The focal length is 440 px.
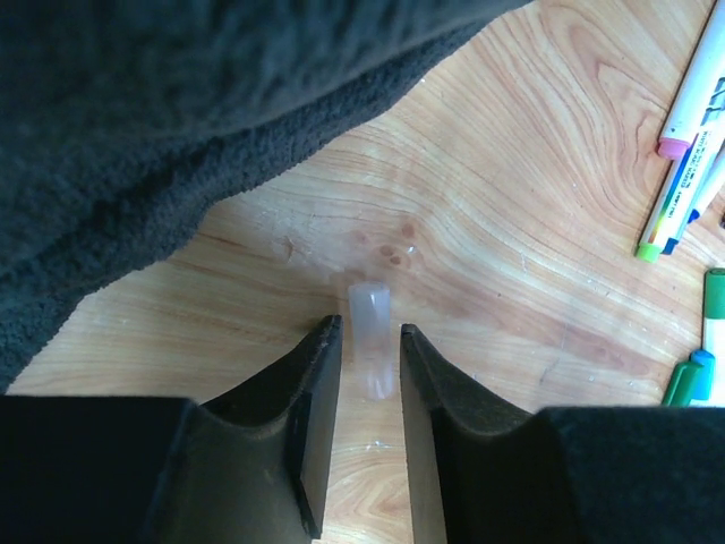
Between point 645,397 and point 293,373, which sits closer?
point 293,373

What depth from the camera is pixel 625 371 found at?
0.24m

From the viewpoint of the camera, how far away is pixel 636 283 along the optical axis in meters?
0.23

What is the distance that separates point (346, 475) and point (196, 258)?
102 millimetres

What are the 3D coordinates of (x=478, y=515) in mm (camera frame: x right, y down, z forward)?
(12, 27, 50)

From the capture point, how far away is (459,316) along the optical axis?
0.584 feet

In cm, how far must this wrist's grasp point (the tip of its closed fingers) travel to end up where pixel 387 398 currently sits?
3.7

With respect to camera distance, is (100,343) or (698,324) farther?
(698,324)

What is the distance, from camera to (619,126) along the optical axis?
0.20 metres

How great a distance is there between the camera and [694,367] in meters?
0.27

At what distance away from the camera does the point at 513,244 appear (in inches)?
7.18

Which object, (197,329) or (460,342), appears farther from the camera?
(460,342)

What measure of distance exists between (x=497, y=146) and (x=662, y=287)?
0.484 feet

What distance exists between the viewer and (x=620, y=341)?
23.6 cm

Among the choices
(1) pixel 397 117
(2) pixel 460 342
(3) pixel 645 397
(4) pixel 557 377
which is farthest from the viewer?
(3) pixel 645 397

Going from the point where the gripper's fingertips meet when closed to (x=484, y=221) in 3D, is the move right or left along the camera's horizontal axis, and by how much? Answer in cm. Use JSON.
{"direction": "right", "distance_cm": 4.5}

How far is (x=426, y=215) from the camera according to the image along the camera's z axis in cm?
15.9

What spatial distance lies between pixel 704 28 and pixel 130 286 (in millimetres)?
266

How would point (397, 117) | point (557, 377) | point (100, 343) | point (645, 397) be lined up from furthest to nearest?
point (645, 397), point (557, 377), point (397, 117), point (100, 343)

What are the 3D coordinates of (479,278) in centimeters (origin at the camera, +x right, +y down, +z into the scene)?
(4.4, 0.1, 17.8)

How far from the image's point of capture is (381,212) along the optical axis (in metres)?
0.15

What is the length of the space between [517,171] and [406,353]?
98mm

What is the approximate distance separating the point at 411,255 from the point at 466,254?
25 millimetres

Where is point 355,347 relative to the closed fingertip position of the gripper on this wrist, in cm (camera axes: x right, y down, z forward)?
(-0.4, 0.7, 0.9)

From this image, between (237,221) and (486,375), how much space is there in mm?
125

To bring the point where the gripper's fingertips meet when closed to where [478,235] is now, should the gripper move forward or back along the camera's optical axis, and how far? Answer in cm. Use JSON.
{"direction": "forward", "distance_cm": 2.3}

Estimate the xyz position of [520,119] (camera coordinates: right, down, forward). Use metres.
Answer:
(0.058, -0.060, 0.168)
